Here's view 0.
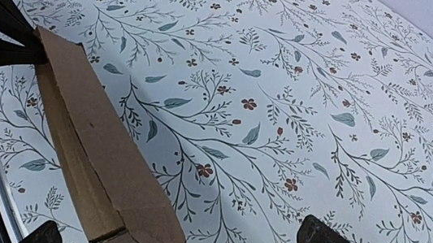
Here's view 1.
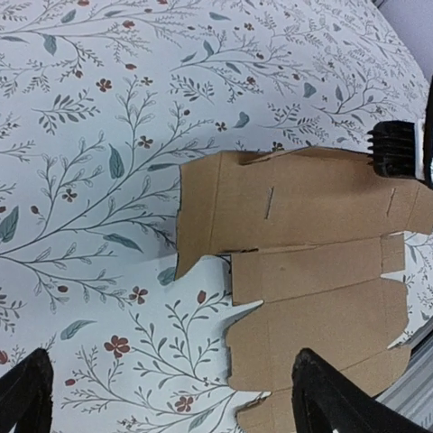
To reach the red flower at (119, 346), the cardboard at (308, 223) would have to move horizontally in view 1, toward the left.
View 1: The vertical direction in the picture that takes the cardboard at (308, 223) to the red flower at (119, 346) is down.
